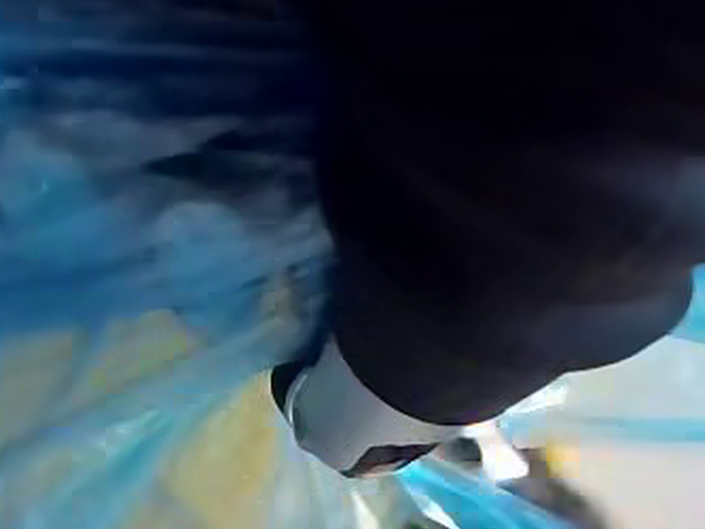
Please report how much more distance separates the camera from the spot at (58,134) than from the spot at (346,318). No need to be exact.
2 cm.
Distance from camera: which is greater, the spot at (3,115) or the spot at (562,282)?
The spot at (3,115).
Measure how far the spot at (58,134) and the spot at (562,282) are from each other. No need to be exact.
9 cm.
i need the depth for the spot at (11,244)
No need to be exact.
12 cm.
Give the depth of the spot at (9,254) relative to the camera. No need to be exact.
12 cm.
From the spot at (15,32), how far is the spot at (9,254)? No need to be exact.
4 cm.
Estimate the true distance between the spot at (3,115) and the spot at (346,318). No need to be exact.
7 cm.
